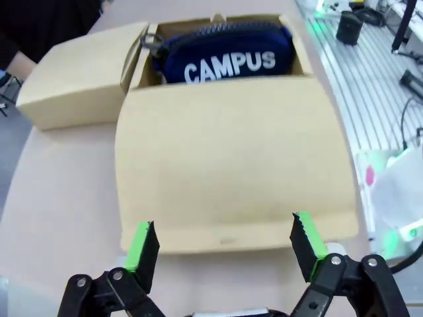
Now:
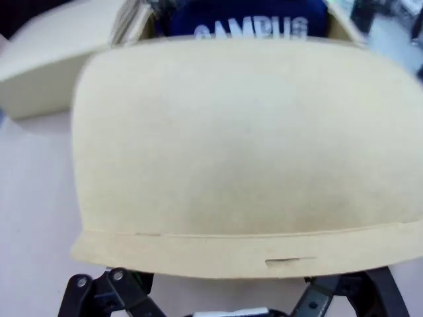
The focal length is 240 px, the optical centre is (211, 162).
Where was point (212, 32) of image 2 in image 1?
[198, 69]
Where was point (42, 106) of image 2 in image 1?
[66, 122]
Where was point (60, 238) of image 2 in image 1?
[83, 222]
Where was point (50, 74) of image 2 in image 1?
[74, 100]
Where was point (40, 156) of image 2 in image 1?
[66, 161]
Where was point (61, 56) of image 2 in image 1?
[82, 88]
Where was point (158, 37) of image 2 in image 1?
[157, 71]
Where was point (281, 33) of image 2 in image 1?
[254, 64]
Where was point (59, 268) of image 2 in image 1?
[81, 244]
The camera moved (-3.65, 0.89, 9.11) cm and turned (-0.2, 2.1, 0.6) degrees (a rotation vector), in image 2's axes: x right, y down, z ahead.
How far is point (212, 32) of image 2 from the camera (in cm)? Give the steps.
Same point in image 1: (198, 69)
Lens distortion: too large to triangulate
Depth ≈ 26.6 cm
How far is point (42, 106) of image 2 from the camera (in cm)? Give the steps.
Same point in image 1: (66, 122)
Lens distortion: too large to triangulate
Depth ≈ 27.5 cm
